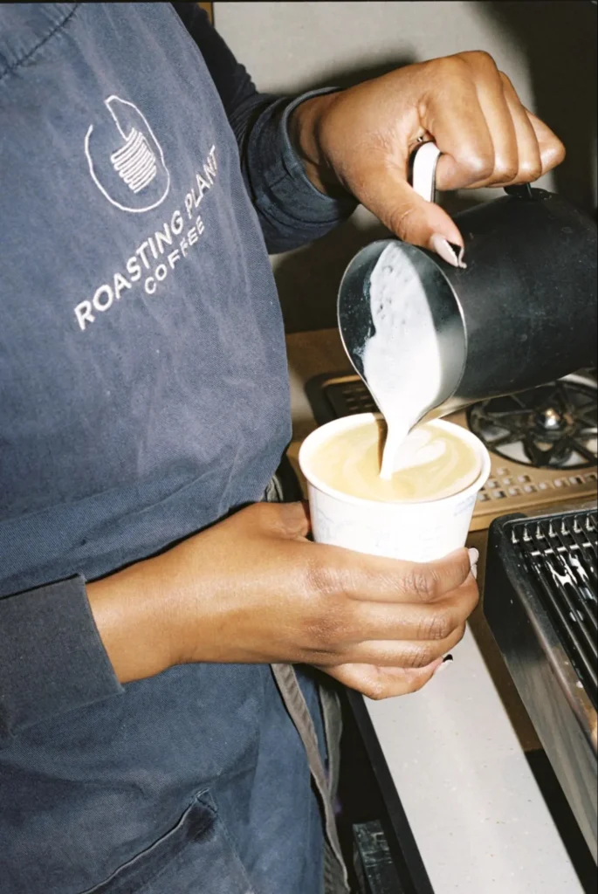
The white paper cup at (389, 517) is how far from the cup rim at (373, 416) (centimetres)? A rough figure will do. Approx. 11 centimeters
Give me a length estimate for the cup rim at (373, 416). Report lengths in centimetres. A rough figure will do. Approx. 9 centimeters
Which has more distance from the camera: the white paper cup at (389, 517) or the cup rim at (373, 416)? The cup rim
